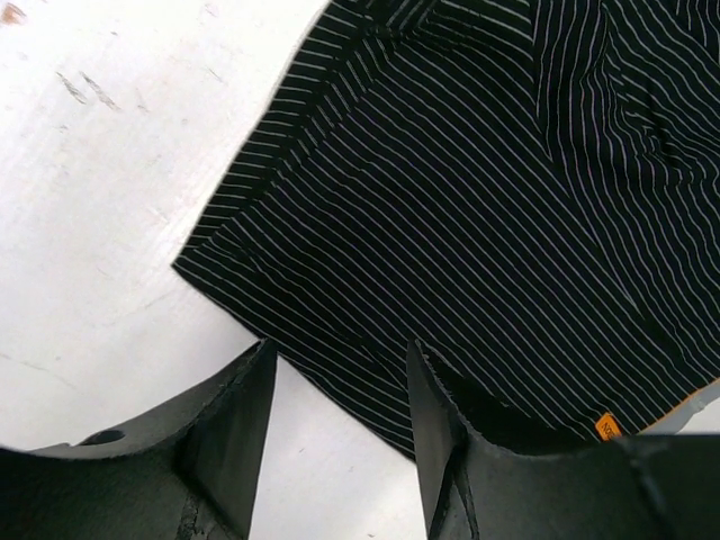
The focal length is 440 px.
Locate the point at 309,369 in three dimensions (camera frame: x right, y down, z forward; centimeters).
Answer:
(-2.7, 4.5, 20.8)

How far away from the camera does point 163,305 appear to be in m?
0.198

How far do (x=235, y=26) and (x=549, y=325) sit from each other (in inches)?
7.55

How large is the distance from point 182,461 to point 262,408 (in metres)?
0.059

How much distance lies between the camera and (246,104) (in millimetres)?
183

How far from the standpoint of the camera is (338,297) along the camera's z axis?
20.1 centimetres

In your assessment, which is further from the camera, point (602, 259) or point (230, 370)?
point (602, 259)

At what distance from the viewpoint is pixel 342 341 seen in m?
0.205

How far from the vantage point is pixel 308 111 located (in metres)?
0.184

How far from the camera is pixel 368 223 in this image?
0.194 meters

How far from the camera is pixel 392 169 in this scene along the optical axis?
0.189 meters

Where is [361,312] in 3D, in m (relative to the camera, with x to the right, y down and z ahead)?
(-0.003, 0.018, 0.202)

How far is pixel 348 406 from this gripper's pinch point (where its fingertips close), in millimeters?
78

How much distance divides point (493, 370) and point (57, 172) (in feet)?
0.704

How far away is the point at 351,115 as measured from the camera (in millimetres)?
185

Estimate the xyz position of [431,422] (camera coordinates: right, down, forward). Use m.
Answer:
(0.014, 0.033, 0.098)

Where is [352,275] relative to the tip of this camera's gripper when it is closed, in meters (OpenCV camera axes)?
(0.002, -0.024, 0.051)

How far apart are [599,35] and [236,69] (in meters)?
0.154

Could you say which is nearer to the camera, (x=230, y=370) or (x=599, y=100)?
(x=230, y=370)

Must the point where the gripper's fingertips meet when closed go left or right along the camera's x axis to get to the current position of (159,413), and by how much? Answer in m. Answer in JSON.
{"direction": "left", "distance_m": 0.032}

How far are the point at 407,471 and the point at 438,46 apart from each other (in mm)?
202

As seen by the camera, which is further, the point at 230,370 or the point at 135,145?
the point at 135,145

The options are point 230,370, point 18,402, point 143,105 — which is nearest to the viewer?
point 230,370

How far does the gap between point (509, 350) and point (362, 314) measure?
0.244 ft

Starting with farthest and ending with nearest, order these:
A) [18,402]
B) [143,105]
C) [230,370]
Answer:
1. [18,402]
2. [143,105]
3. [230,370]

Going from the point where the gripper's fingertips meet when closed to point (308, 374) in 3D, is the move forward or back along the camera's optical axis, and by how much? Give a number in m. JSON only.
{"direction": "forward", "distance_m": 0.061}

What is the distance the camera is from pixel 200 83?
180mm
